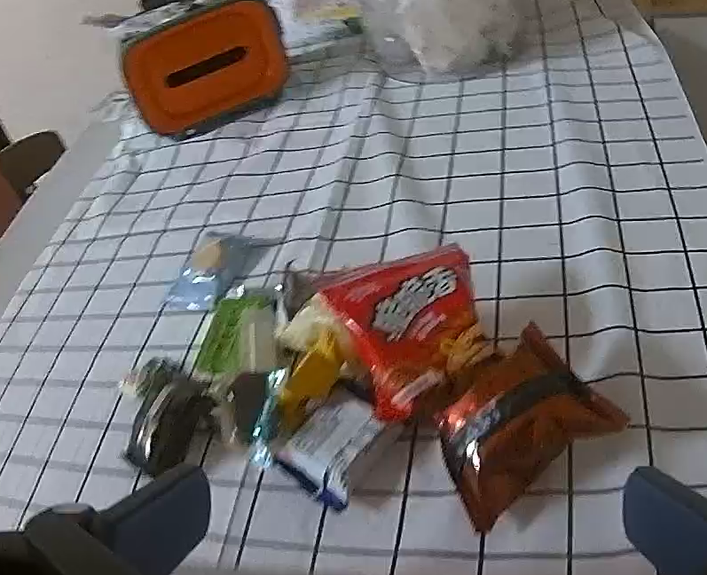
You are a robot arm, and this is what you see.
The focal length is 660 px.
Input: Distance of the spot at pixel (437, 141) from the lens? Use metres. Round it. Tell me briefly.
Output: I'd estimate 0.63 m.
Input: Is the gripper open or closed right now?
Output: The gripper is open, with its two fingers spread wide apart.
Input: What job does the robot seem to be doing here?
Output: Probably picking up or sorting packaged snacks
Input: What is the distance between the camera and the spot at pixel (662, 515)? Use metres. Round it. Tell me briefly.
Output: Depth: 0.10 m.
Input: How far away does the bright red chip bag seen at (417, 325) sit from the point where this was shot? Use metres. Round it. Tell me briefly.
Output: 0.39 m from the camera.
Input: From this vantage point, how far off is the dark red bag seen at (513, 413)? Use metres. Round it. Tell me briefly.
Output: 0.33 m or so.
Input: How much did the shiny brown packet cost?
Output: The photo can't tell us what the brown packet cost.
